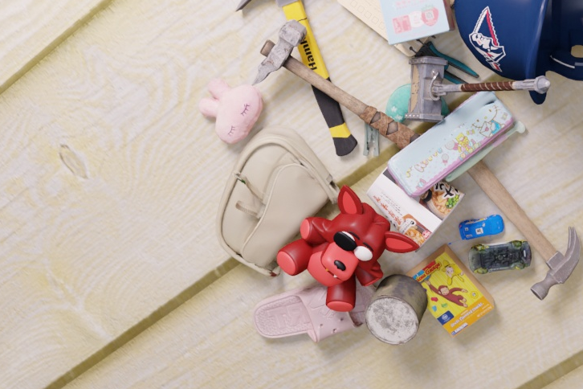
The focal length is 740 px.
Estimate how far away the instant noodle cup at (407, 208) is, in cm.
118.7
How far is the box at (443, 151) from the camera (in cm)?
114.4
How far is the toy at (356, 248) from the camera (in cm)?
117.6
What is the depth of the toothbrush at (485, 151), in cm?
117.5
